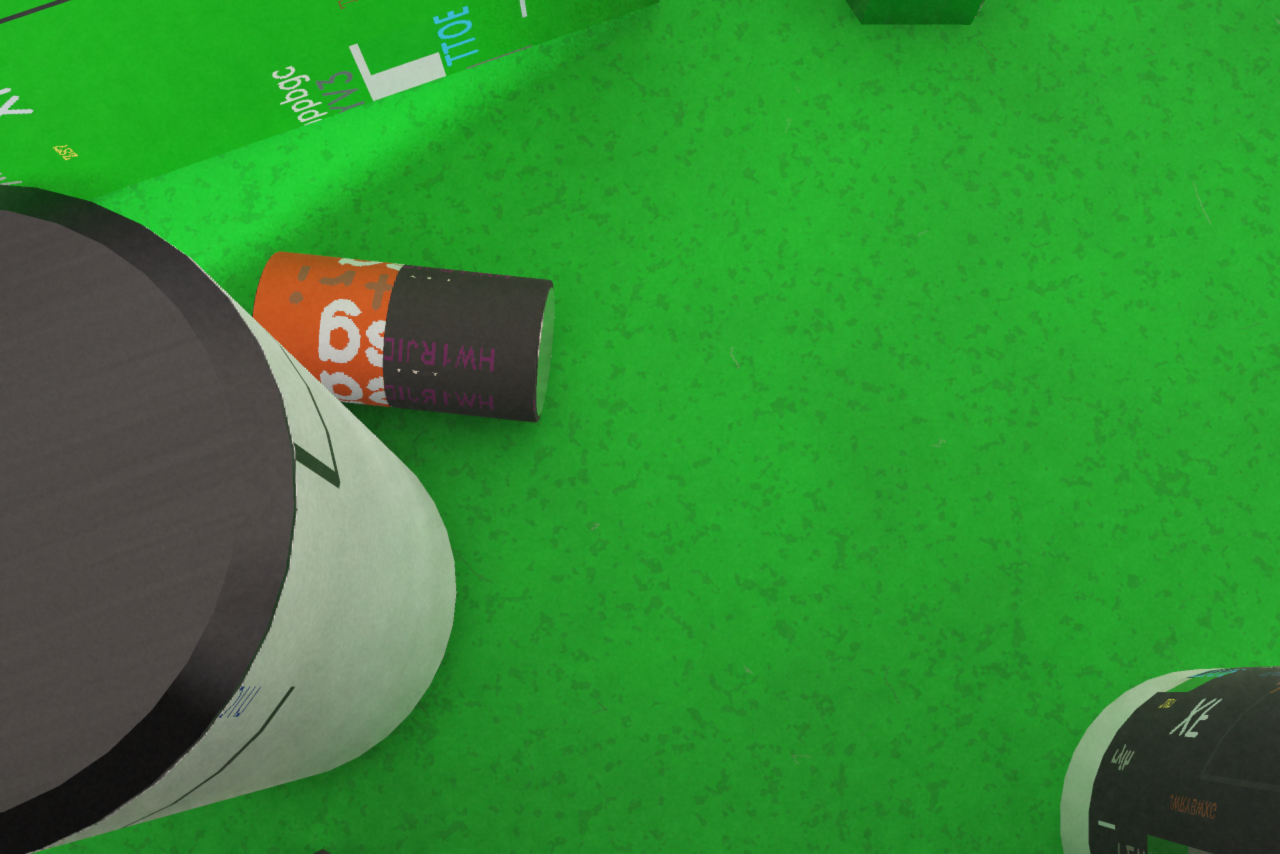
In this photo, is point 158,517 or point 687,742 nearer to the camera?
point 158,517

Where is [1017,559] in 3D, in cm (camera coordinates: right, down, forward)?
(7.0, 2.5, 24.0)

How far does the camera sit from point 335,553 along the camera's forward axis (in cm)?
14.0

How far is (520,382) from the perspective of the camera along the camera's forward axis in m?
0.223

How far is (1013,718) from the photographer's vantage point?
0.770ft

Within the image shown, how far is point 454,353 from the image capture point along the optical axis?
222mm

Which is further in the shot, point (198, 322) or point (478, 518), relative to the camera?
point (478, 518)

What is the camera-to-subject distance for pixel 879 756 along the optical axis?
0.766ft

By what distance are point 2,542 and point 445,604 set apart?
0.109 metres

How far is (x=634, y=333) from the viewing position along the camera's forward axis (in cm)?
24.9

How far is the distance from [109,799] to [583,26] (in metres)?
0.186

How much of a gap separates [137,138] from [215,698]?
0.500ft

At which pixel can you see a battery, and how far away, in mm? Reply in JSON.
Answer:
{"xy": [413, 333], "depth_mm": 222}

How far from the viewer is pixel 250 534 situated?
0.120 metres

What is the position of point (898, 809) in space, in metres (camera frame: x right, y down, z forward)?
(0.046, 0.069, 0.232)

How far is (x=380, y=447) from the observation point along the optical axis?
19.5 centimetres

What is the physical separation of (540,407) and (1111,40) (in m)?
0.138

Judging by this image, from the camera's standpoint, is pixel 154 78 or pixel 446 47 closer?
pixel 154 78
